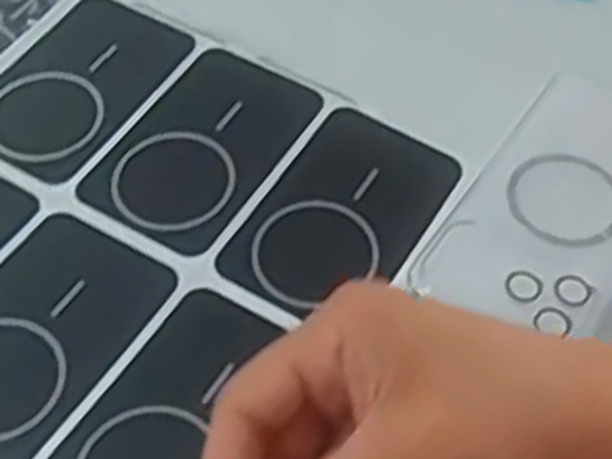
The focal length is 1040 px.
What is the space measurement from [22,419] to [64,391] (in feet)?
0.061

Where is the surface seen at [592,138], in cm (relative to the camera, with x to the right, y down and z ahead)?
(13.4, -4.3, 47.6)

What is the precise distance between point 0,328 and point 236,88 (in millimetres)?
155

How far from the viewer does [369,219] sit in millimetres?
460

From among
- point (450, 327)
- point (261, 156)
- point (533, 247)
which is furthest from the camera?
point (261, 156)

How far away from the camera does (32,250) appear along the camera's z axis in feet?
1.489

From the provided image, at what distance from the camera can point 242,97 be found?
498 millimetres

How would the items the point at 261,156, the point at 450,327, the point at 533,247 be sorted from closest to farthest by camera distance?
the point at 450,327 → the point at 533,247 → the point at 261,156

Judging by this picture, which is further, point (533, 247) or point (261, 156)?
point (261, 156)

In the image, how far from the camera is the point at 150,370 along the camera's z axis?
42.3 cm

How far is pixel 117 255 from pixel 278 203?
7.3 cm

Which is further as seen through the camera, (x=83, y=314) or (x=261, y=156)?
(x=261, y=156)

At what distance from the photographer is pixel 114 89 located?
50.6 cm

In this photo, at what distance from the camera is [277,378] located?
0.285 m

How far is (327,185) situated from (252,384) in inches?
7.81

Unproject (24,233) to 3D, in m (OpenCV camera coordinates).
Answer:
(-0.121, 0.001, 0.461)

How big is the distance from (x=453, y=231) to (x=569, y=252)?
5.0 centimetres

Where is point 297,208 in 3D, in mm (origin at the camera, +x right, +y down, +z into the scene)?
(-3, -9, 461)

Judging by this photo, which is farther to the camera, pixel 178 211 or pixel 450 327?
pixel 178 211

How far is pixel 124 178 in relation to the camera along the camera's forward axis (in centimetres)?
47.6

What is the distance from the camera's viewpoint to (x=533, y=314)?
0.415 meters

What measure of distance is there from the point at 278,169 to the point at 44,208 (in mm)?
104

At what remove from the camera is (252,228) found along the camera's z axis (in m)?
0.460
